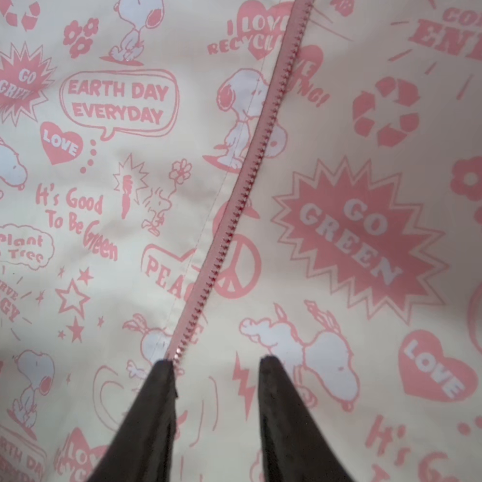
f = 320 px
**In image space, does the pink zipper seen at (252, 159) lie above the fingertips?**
yes

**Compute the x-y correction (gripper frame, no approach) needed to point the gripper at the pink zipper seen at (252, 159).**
0.020 meters right, then 0.032 meters up

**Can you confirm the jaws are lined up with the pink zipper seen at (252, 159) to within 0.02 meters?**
no

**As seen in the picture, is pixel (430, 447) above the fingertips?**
no

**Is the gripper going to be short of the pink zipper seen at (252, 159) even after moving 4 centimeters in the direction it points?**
yes

